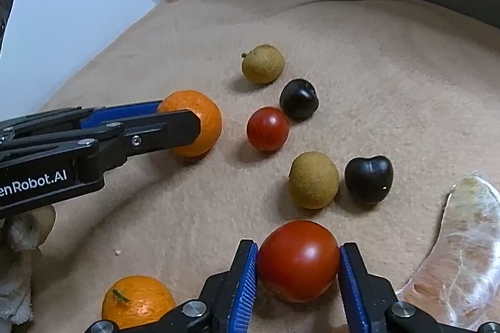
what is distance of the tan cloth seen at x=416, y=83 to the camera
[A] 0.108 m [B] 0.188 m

B

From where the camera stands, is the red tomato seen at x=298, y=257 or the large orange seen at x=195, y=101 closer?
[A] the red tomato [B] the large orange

A

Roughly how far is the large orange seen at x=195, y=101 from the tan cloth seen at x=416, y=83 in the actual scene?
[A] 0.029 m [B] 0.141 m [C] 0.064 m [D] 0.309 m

B

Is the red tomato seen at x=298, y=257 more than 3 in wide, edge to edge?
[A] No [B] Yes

A

